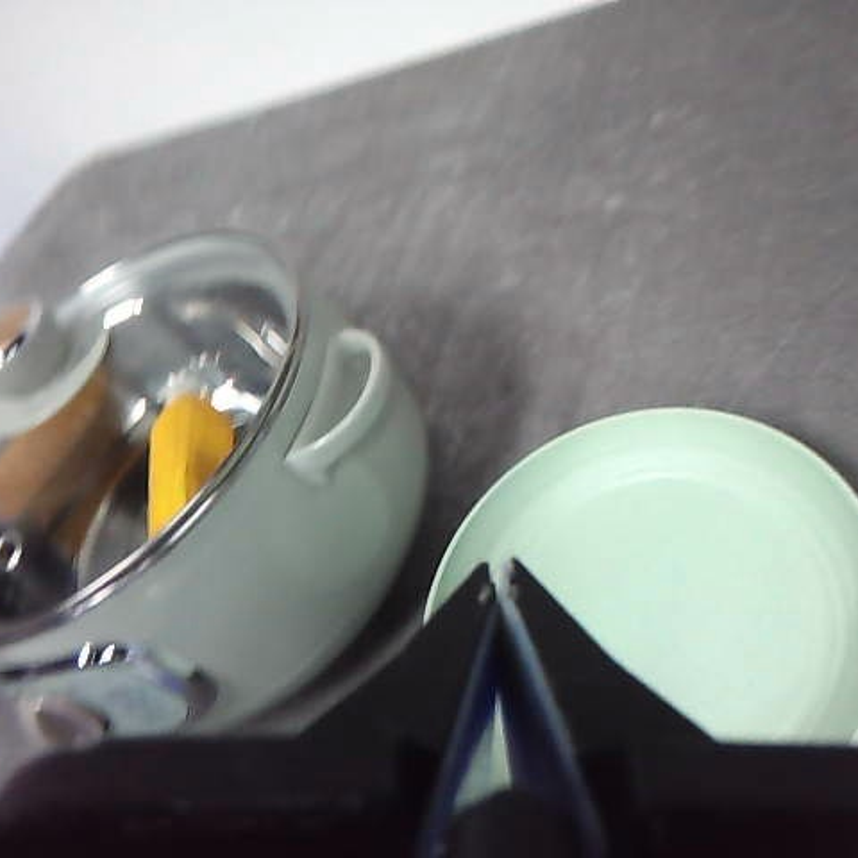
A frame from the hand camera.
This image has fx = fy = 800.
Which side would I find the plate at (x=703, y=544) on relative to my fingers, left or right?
Right, that's it.
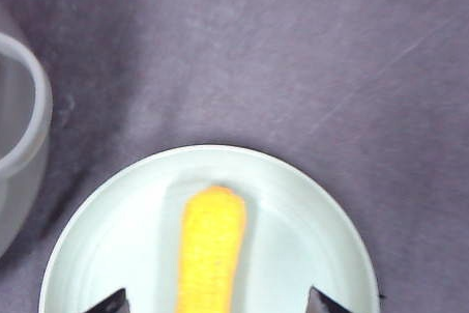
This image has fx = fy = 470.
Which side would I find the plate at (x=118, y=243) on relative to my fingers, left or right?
Left, that's it.
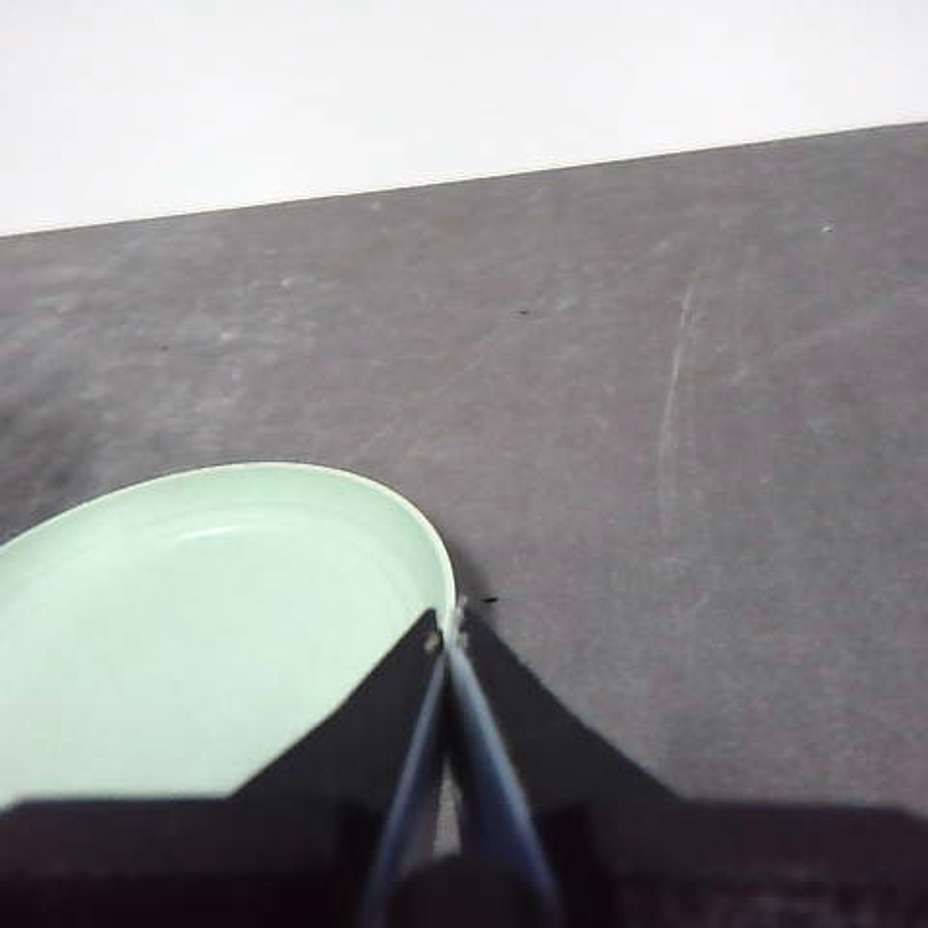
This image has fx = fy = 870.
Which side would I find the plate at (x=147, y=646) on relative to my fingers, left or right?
Left, that's it.
